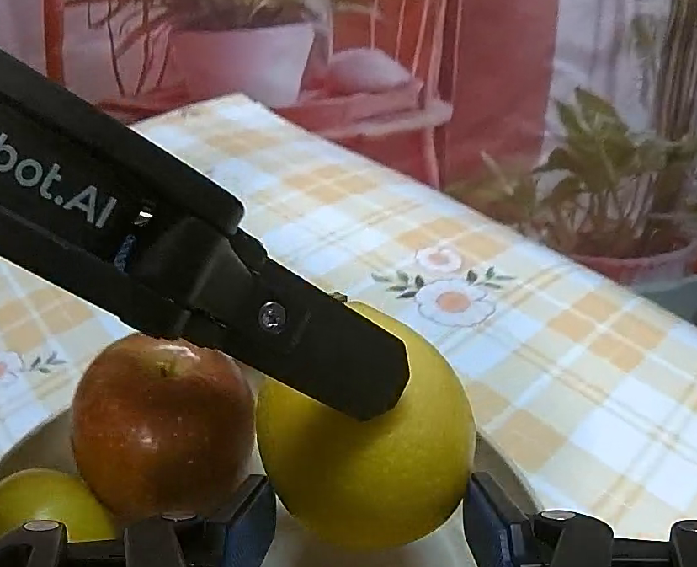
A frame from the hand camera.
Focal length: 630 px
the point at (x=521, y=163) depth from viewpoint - 711mm
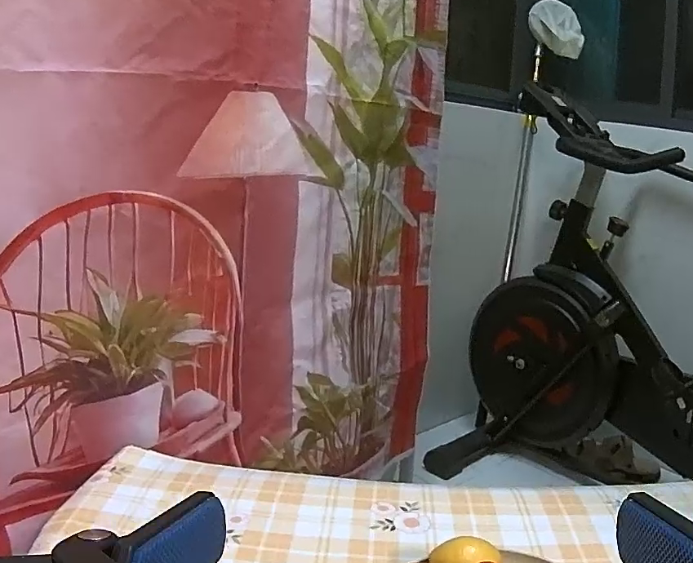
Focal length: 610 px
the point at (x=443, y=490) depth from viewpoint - 660mm
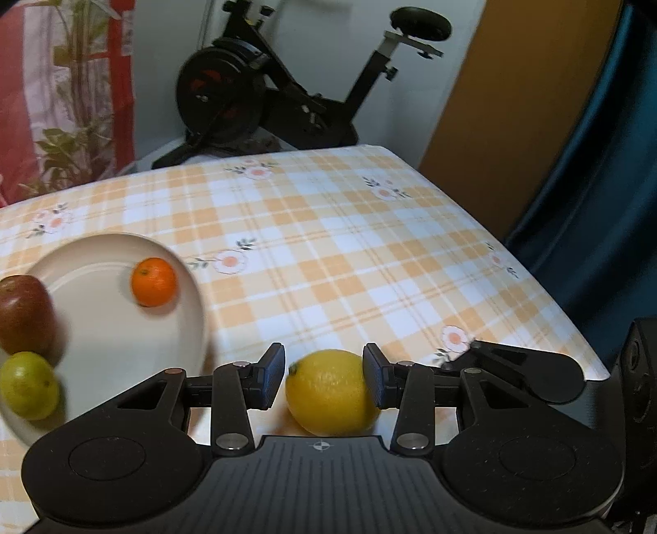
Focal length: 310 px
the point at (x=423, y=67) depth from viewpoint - 990mm
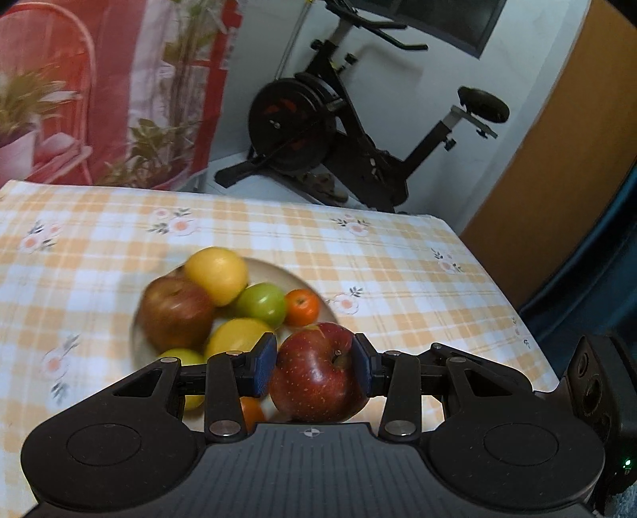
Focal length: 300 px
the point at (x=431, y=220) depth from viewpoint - 609mm
